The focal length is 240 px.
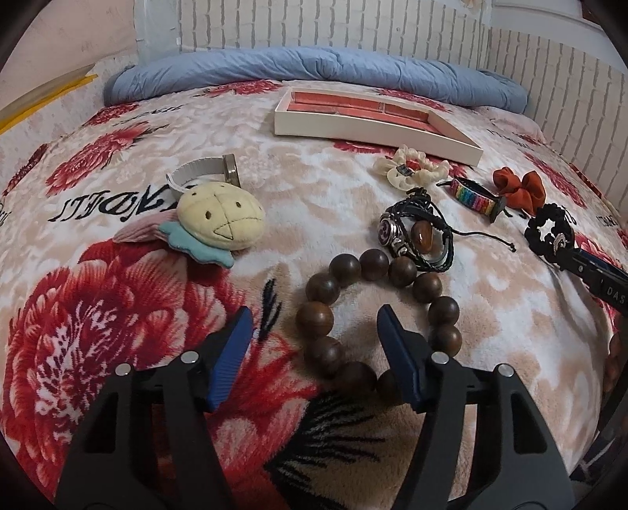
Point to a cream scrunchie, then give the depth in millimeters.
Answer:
(408, 169), 235 millimeters

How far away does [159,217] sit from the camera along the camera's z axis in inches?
5.68

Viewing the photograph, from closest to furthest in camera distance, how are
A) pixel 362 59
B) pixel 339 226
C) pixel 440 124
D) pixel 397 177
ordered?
pixel 339 226
pixel 397 177
pixel 440 124
pixel 362 59

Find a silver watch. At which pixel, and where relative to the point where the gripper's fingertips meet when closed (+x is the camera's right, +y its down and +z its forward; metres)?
(212, 172), offset (-0.102, -0.113, 0.090)

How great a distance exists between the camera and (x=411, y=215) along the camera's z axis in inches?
7.49

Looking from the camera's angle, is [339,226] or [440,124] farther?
[440,124]

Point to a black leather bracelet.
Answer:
(415, 235)

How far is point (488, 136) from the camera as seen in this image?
1.648 feet

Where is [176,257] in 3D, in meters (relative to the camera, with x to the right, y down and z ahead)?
(-0.092, 0.005, 0.144)

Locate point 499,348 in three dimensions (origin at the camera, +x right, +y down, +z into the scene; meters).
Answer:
(0.113, 0.060, 0.106)

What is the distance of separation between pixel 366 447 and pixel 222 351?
2.95 inches

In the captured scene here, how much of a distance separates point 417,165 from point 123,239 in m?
0.310

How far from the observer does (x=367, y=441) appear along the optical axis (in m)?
0.081

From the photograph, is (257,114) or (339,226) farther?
(257,114)

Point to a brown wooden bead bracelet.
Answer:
(326, 287)

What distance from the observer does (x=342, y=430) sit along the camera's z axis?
84 millimetres

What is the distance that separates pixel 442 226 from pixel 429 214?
0.016m

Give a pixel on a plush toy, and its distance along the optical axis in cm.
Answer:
[219, 223], 13.1 cm

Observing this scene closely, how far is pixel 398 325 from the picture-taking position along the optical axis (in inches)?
3.66

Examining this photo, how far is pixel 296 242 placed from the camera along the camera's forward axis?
17.0cm

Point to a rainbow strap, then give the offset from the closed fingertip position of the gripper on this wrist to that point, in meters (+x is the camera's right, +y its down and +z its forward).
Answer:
[472, 196], offset (0.174, -0.093, 0.090)

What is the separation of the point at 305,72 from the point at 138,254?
882mm

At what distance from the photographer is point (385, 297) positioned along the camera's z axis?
0.141m
